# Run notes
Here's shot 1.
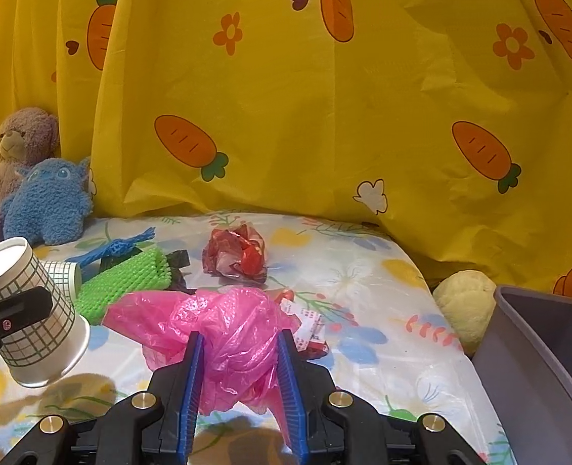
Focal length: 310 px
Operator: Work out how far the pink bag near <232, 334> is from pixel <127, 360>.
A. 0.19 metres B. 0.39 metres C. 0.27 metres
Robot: A
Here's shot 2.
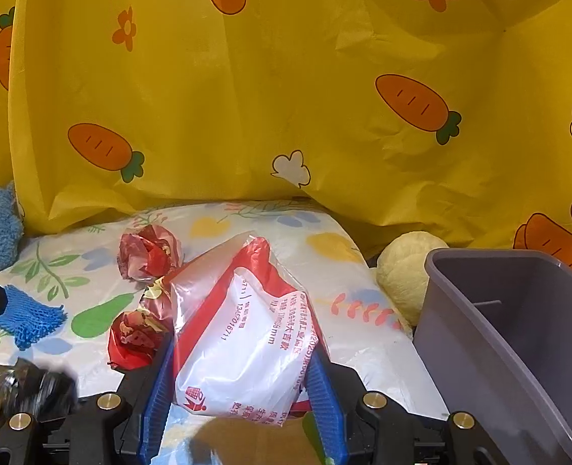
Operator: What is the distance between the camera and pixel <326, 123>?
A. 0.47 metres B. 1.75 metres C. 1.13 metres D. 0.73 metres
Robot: A
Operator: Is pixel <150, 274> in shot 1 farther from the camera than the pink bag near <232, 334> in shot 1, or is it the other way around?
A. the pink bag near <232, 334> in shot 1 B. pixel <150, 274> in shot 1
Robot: B
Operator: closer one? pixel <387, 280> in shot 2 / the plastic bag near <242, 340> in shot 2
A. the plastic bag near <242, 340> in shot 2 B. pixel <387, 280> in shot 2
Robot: A
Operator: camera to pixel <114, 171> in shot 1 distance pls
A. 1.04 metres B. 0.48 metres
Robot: B
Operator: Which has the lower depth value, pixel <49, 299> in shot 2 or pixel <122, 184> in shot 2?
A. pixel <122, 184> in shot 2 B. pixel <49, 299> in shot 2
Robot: B
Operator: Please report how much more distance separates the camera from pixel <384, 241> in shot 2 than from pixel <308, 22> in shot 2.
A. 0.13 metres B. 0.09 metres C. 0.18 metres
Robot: A
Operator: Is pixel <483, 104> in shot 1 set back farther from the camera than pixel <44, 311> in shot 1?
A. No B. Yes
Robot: B
